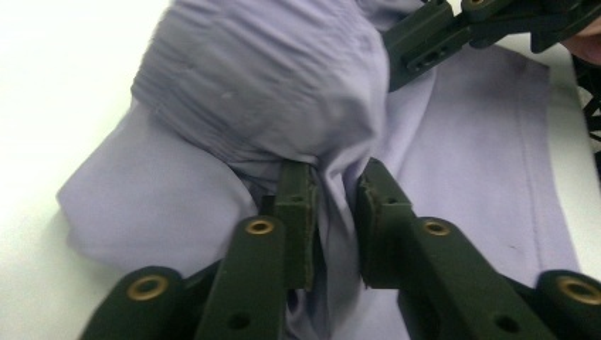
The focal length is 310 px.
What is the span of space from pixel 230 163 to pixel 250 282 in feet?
0.168

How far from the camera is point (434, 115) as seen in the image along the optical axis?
6.57 inches

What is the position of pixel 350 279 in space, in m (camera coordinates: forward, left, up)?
(0.085, -0.014, -0.030)

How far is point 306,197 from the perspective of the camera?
7.7 cm

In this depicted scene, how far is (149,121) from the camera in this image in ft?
0.333

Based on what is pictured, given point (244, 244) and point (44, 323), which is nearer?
point (244, 244)

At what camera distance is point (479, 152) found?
0.161 meters

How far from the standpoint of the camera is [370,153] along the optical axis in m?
0.093

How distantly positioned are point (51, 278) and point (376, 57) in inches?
4.80

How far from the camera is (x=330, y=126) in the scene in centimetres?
8.6

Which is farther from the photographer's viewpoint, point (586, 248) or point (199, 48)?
point (586, 248)

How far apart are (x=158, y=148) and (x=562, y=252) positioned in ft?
0.584

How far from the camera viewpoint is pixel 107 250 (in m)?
0.089

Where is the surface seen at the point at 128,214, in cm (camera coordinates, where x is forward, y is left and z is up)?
(9.2, 5.2, -1.4)

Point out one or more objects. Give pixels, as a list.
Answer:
- band (270, 78)

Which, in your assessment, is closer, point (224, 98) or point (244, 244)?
point (244, 244)

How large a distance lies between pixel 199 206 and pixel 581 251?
0.174 m

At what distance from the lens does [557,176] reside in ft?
0.554
